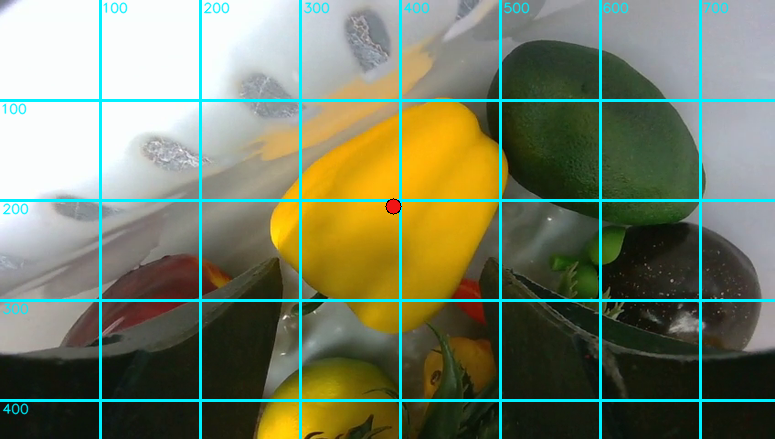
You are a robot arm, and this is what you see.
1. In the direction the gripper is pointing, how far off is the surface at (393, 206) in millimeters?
8 millimeters.
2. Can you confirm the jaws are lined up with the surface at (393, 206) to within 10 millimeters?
No.
